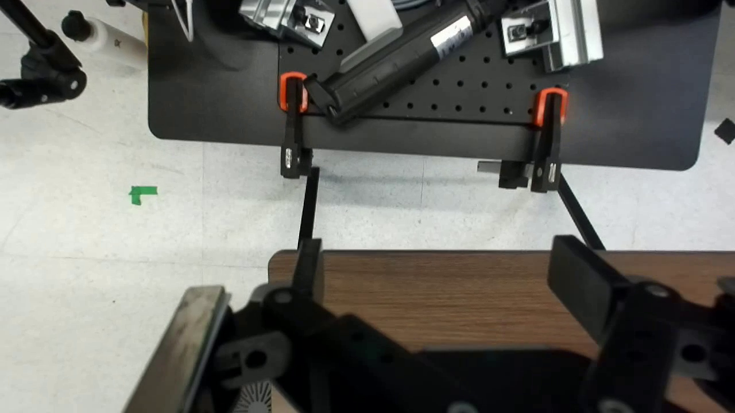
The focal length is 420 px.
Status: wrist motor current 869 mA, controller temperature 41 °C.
**Question:** Which of these two is further from the camera: pixel (211, 110), pixel (637, 188)?
**Answer:** pixel (637, 188)

**Question:** camera distance: pixel (3, 303) less than the black bench at (218, 115)?
**Answer:** no

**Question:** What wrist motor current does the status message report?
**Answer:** 869 mA

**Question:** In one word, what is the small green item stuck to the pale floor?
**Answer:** Tape

**Question:** Tell me the distance from the viewpoint to pixel (114, 89). Use inches. Digits only.
**Answer:** 45.1

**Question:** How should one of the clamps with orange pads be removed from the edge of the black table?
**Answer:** Release its grip before pulling it away

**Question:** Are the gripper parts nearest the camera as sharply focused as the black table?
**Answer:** No, the gripper parts nearest the camera appear blurrier than the black table.

